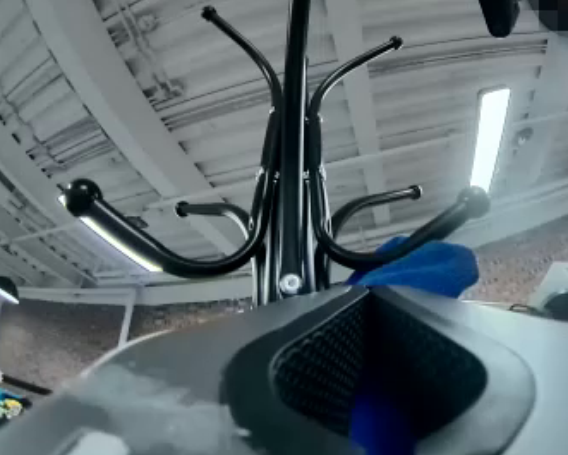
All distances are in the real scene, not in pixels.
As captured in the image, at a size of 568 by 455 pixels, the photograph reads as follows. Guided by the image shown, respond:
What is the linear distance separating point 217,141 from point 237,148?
180 millimetres

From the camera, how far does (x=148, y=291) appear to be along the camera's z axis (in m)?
3.86

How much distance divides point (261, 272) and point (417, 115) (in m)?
2.15

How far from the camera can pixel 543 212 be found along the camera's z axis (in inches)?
85.23

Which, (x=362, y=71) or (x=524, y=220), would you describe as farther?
(x=524, y=220)

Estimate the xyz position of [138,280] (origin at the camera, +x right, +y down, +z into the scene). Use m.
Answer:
(-2.098, 0.816, 3.839)

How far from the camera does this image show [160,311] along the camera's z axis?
3681 mm

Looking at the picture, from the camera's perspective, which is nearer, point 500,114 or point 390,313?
point 390,313

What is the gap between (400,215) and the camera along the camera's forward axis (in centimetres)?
270.3

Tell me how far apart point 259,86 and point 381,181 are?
4.203ft

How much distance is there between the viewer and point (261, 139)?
82.63 inches

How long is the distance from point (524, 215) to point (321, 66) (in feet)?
9.63

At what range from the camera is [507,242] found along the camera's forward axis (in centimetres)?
232.6

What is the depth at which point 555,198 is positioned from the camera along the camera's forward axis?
6.738 ft

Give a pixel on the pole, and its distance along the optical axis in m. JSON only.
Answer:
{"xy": [294, 103], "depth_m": 0.162}

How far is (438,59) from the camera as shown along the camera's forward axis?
1344mm

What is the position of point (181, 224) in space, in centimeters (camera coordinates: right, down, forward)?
(-113.6, -1.0, 298.1)

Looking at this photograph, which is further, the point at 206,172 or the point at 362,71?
the point at 206,172
